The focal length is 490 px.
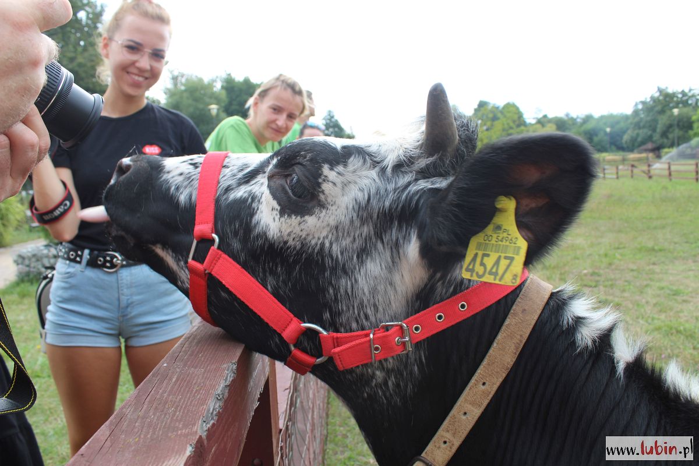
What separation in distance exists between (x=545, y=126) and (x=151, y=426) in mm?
31903

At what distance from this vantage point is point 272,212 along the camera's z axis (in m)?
1.76

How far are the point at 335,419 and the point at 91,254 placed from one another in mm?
3268

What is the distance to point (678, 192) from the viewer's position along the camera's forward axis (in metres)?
19.6

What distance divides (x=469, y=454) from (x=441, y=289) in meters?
0.56

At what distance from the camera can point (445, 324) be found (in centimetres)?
161

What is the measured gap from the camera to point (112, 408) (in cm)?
273

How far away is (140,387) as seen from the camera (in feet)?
4.60

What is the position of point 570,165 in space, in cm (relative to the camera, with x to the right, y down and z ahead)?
(63, -19, 139)

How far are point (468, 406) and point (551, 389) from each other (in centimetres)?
29

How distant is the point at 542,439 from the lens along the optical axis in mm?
1586

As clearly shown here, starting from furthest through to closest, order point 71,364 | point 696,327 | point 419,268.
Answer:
point 696,327, point 71,364, point 419,268

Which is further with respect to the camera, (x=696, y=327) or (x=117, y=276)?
(x=696, y=327)

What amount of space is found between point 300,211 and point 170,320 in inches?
61.5

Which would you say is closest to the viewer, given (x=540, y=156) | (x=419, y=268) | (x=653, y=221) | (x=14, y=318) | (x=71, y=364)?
(x=540, y=156)

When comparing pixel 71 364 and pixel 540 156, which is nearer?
pixel 540 156

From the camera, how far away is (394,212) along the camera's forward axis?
1.70 m

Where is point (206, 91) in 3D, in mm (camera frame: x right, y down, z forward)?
(-14698, -14578, 49875)

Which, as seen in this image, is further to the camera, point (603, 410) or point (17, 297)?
point (17, 297)

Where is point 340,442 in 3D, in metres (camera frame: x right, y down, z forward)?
(-0.09, 1.98, 4.59)

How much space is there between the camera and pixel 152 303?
9.07 ft

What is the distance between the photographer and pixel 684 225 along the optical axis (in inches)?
445

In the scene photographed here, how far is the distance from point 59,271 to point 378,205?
6.53 ft
